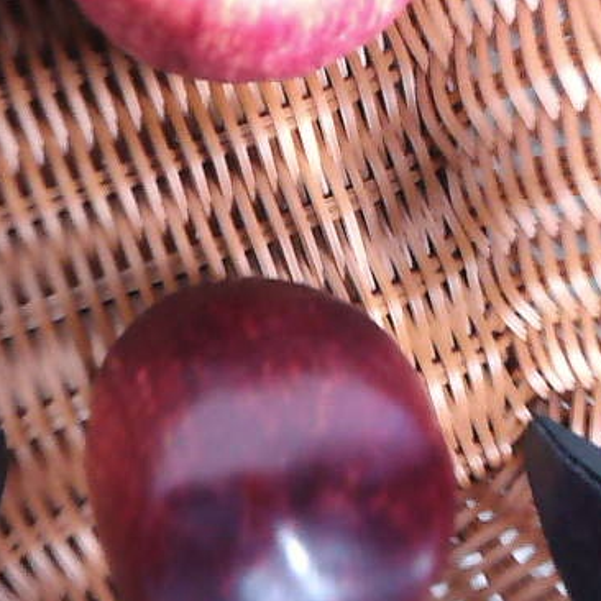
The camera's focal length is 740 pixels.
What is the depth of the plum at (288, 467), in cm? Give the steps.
Physical size: about 5.8 cm
Edges: (86, 467), (452, 467)
Size in the image = 452 - 86 = 366 px
Distance from the camera = focal length * physical size / size in the image = 740 * 5.8 / 366 = 11.7 cm
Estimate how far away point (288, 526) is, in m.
0.10
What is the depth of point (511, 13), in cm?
14.4
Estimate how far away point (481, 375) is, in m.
0.17
